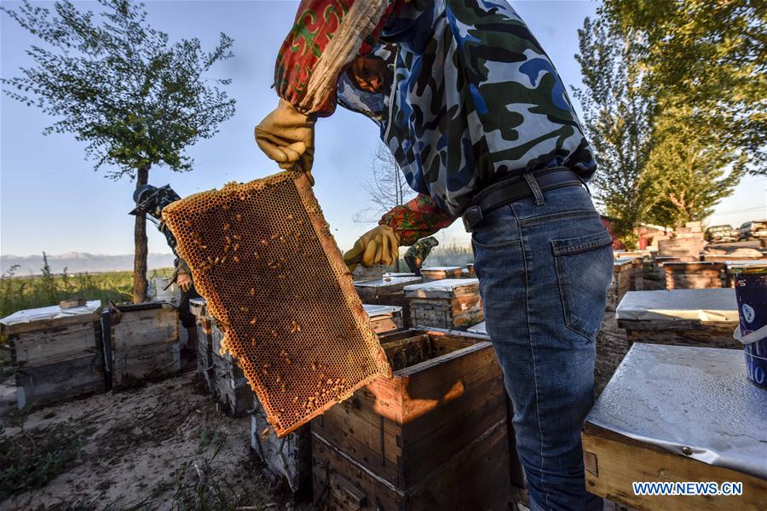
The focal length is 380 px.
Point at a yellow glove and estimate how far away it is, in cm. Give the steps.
Position in the image: (288, 138)
Edge pixels: (273, 110), (313, 184)
Apparent size = sqrt((313 - 273)^2 + (184 - 110)^2) = 84 px
True size ≈ 18.0 cm
Distance = focal length * true size / apparent size = 380 * 18.0 / 84 = 81.4 cm
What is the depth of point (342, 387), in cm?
89.6
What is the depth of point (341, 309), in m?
0.943
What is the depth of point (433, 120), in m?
0.912
